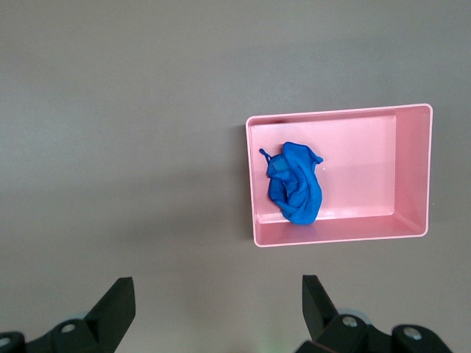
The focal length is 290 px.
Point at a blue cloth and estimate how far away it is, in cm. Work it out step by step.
Position in the image: (295, 190)
Endpoints: (288, 142), (305, 224)
Span in pixels = sqrt((305 - 288)**2 + (224 - 142)**2) = 84 px
True span ~ 17.5 cm
Depth = focal length * true span / span in pixels = 290 * 17.5 / 84 = 60.4 cm
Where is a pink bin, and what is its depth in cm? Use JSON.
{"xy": [373, 173], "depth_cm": 60.3}
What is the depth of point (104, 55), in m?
0.580
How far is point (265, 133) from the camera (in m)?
0.596
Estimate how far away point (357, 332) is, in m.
0.099
